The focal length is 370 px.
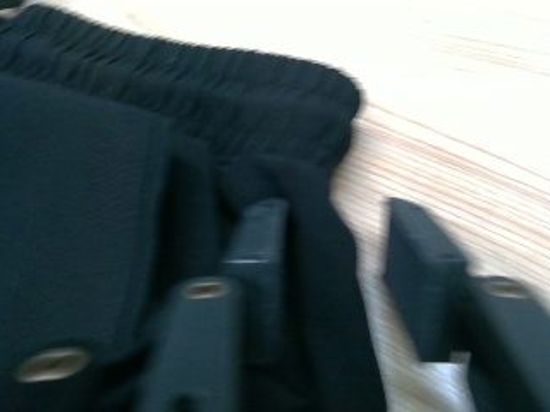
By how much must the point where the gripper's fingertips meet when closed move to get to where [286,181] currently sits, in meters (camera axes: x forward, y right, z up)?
(0.028, -0.013, 0.016)

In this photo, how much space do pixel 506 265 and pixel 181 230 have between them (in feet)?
0.355

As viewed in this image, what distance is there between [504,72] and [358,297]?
123 mm

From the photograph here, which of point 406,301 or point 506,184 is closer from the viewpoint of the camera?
point 406,301

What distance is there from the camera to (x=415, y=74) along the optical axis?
6.35 inches

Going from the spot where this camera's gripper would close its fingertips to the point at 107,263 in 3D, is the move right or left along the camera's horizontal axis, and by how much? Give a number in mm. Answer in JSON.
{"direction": "left", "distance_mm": 69}

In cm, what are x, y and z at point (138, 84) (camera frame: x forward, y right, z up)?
(19.1, -6.8, 6.0)

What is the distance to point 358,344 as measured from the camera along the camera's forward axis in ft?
0.311

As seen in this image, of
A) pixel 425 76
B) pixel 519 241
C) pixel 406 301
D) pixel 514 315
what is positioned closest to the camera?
pixel 514 315

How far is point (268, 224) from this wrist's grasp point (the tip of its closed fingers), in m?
0.027

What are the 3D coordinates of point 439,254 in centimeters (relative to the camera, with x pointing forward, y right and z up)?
(7.3, 3.3, -1.0)

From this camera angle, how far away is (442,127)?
145 mm

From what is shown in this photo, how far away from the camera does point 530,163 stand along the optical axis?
0.130m

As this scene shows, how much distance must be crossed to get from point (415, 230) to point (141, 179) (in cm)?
10.8

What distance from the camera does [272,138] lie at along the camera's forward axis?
16.3 cm

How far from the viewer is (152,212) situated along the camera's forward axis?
0.446 ft

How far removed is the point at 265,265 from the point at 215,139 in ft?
0.353

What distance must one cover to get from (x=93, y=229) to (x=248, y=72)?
0.097 meters

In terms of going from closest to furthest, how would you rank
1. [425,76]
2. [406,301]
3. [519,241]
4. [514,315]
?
[514,315], [406,301], [519,241], [425,76]

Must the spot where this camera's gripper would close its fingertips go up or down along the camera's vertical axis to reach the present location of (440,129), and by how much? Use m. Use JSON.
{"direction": "up", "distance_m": 0.037}

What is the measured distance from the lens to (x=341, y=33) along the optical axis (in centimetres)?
18.3

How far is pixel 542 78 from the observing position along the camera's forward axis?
0.491 feet

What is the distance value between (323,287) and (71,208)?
0.095m

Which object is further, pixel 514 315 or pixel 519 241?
pixel 519 241

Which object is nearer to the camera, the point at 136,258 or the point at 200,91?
the point at 136,258

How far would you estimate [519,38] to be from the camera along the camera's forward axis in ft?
0.535

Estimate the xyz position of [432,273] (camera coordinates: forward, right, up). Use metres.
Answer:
(0.072, 0.031, -0.013)
